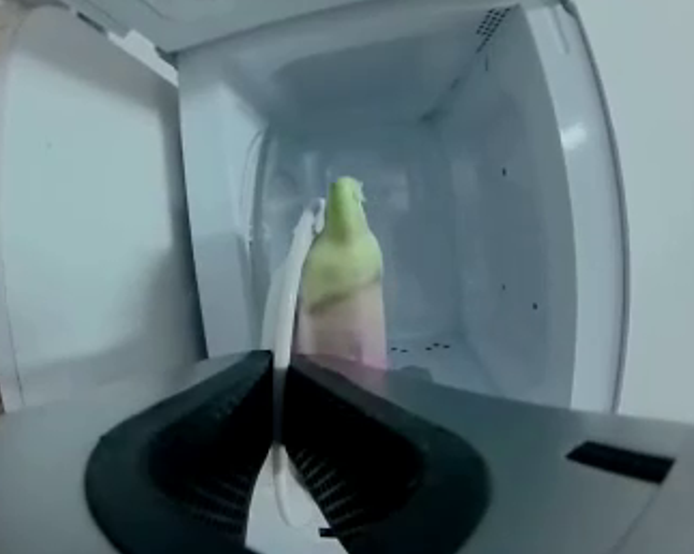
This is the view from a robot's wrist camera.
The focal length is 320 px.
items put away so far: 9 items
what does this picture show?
a gripper with a thin white item between its fingers, facing an open pale compartment with a green and pink object in front of it.

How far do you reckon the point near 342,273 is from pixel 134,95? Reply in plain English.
The straight-line distance between the point near 342,273 and pixel 134,95 is 13.5 cm.

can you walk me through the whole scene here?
a black gripper is in front of an open, pale box-like compartment with its door swung out to the left. the gripper seems to be holding something thin and white, seen nearly edge-on. just behind that is an upright object that's yellow-green on top and pinkish below.

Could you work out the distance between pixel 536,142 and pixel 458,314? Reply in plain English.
Straight-line distance, pixel 536,142 to pixel 458,314: 27.9 cm.

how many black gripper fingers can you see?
two

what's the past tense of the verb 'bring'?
brought

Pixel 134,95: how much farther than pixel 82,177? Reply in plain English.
Taking pixel 82,177 as the reference, pixel 134,95 is farther away by 2.4 cm.

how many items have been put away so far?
9 items have been put away so far.

